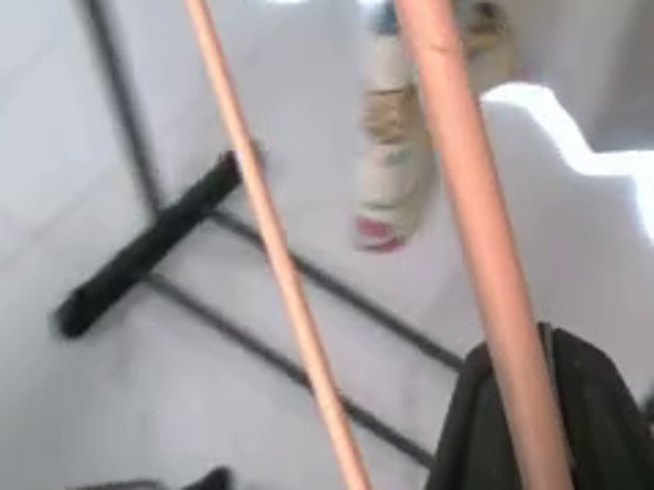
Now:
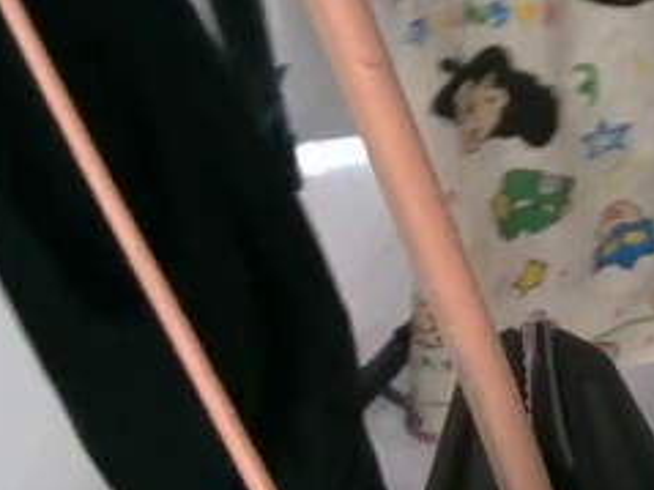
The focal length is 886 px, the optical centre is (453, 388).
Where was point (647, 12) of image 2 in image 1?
out of view
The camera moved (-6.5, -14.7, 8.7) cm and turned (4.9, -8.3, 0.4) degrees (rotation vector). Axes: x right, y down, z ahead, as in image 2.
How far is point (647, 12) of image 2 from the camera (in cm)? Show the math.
In image 1: out of view, so can't triangulate
Estimated depth ≈ 40.0 cm
